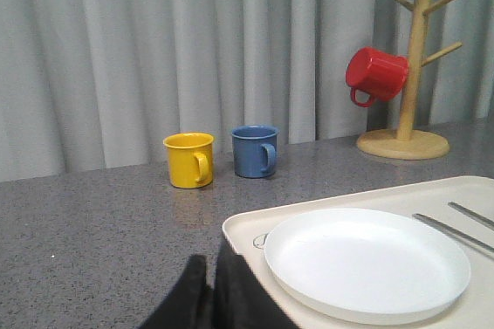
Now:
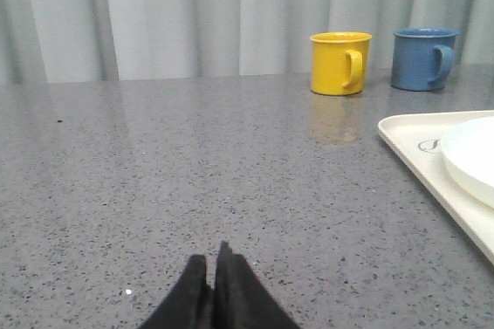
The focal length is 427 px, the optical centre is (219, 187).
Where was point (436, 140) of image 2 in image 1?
[266, 235]
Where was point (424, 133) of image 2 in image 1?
[257, 228]
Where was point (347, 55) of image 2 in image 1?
[195, 157]
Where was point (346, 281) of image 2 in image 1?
out of view
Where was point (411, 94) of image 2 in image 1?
[250, 183]
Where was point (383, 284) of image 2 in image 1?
out of view
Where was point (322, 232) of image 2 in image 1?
out of view
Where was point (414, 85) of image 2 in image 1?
[252, 174]
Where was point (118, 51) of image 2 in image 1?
out of view
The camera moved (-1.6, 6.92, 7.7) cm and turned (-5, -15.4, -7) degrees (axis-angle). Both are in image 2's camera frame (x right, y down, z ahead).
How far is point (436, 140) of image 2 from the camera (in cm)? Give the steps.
Match in image 1: (266, 235)
Lens distortion: small
Corrected for the turn = (266, 235) rotated by (5, 15.4, 7) degrees = (383, 212)
Disparity in y = 212 - 140 = 72 px
Pixels from centre = 212 - 187 = 25 px
Depth = (focal length × move down - pixels from centre × move ahead) / disparity = (427 × 6.92 - 25 × 7.7) / 72 = (2954.84 - 192.5) / 72 = 2762.34 / 72 = 38.4 cm
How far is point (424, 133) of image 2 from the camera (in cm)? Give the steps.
Match in image 1: (257, 228)
Lens distortion: small
Corrected for the turn = (257, 228) rotated by (5, 15.4, 7) degrees = (374, 204)
Disparity in y = 204 - 133 = 71 px
Pixels from centre = 204 - 187 = 17 px
Depth = (focal length × move down - pixels from centre × move ahead) / disparity = (427 × 6.92 - 17 × 7.7) / 71 = (2954.84 - 130.9) / 71 = 2823.94 / 71 = 39.8 cm
